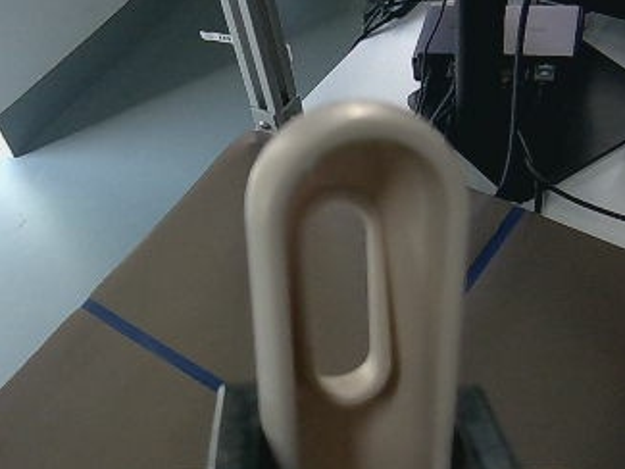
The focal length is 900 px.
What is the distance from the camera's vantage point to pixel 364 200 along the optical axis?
0.137 meters

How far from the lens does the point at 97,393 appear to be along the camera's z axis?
0.628 m

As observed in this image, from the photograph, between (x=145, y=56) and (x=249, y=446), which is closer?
(x=249, y=446)

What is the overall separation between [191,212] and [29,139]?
56.83 inches

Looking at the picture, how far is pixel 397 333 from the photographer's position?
14.1 cm

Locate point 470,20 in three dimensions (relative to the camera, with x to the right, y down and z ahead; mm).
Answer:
(123, -168, 703)

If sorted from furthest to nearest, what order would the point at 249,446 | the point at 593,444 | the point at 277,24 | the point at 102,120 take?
the point at 102,120 → the point at 277,24 → the point at 593,444 → the point at 249,446

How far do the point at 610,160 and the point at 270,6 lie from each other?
1.044 feet

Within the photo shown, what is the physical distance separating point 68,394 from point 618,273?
388mm

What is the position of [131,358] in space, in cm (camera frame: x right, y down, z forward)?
(-12.9, 8.8, 64.0)

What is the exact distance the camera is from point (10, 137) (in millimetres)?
1994

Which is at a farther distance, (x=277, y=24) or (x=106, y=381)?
(x=277, y=24)

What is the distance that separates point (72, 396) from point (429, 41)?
454mm

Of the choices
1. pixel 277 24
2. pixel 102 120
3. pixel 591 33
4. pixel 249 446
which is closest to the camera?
pixel 249 446

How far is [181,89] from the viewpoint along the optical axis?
2040 millimetres

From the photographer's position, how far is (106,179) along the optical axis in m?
1.902

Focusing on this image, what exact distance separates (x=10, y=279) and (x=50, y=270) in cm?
8.4

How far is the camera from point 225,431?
0.138m

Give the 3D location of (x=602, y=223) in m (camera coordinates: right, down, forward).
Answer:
(0.232, -0.009, 0.726)

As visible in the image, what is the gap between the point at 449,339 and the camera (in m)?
0.136

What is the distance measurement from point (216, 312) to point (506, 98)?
320 millimetres

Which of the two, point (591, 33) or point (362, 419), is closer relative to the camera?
point (362, 419)

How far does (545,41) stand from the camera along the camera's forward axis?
797mm
